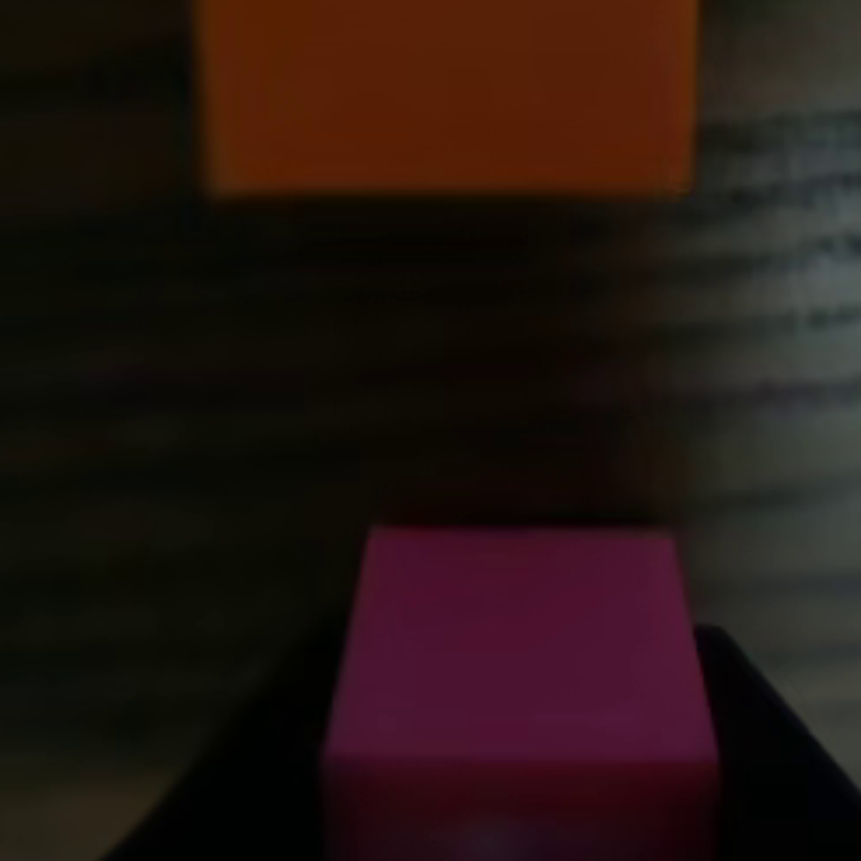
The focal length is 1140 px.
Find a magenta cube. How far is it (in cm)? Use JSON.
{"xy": [516, 733], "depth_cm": 7.5}
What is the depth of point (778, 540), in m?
0.10
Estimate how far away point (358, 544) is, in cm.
9.7
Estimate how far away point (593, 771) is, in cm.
7.3
